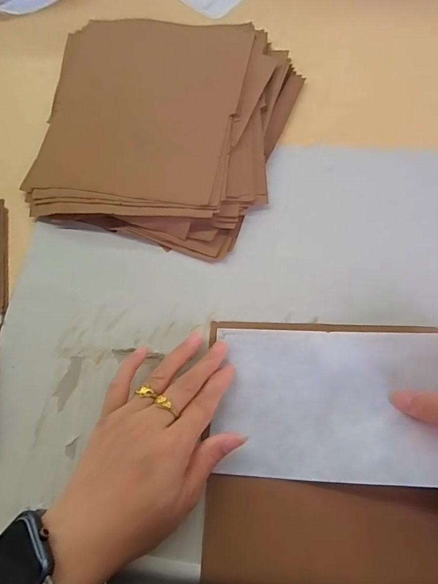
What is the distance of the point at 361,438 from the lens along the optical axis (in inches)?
11.29

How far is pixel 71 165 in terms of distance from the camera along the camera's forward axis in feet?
1.246

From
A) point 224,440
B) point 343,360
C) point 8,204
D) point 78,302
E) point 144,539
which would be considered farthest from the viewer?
point 8,204

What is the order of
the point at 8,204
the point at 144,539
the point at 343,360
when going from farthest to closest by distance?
the point at 8,204 → the point at 343,360 → the point at 144,539

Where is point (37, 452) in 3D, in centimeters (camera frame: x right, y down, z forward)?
(-13.9, 12.3, 30.6)

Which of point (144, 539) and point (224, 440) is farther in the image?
point (224, 440)

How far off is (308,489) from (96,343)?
0.664 ft

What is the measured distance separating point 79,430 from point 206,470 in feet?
0.359

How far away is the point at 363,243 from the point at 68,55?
37.6cm

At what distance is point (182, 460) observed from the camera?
0.265m

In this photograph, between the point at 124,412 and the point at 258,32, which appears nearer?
the point at 124,412

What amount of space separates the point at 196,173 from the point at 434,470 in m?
0.296

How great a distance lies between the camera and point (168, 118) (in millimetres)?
395

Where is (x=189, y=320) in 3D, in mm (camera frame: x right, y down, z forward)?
(-26, 24, 343)

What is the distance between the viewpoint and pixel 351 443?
28.7 cm

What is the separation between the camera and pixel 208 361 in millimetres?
313

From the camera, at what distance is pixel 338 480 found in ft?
0.914

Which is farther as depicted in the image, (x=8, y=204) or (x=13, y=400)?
(x=8, y=204)

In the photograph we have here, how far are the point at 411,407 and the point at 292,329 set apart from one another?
0.102 metres

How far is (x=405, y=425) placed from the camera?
0.280 meters

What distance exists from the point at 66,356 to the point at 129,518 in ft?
0.478

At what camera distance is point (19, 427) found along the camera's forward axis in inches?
12.40

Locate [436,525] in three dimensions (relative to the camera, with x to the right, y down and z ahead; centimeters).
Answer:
(15.2, 16.3, 27.8)
